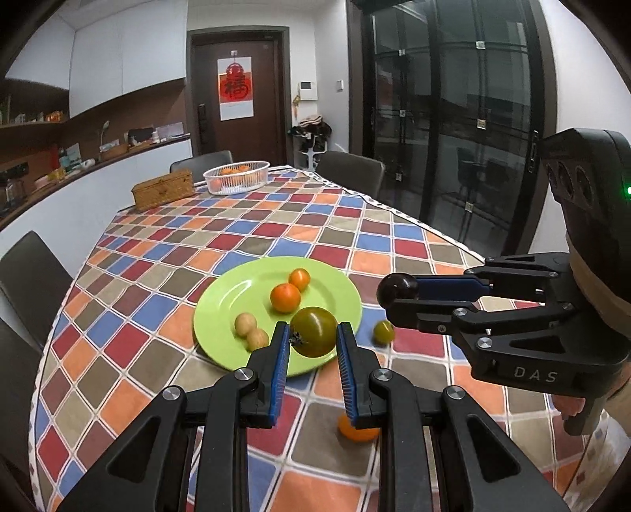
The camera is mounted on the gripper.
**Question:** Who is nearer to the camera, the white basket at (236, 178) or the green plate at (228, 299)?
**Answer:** green plate

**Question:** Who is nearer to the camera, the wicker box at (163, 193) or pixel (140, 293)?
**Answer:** pixel (140, 293)

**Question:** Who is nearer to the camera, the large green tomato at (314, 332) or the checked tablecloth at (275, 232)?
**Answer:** large green tomato

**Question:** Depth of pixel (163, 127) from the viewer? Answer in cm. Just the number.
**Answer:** 147.2

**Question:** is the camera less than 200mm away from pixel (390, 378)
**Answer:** yes

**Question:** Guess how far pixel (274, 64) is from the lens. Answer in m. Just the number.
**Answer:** 1.772

